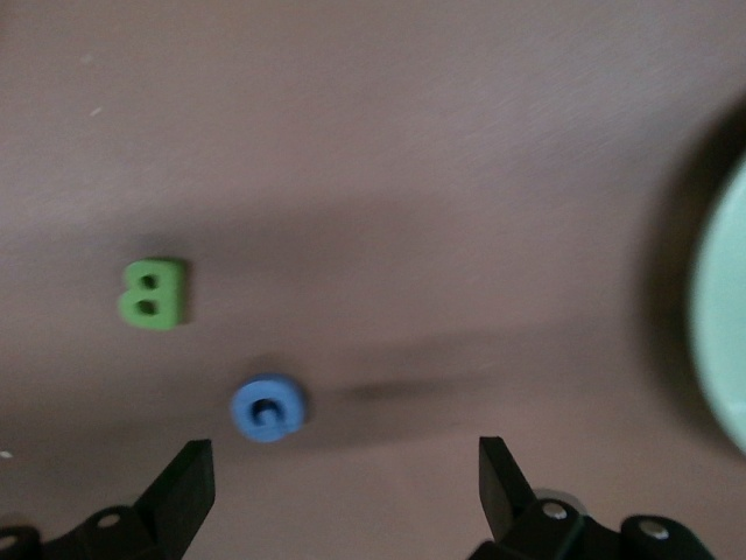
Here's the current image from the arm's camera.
Would a person facing the camera need to reach to their left to get the green letter?
no
Left or right: which direction should I push the green plate located at (718,282) to widen its gap from the photo's centre line?
right
Which border of the frame, right or left, lies furthest from the green letter?
right
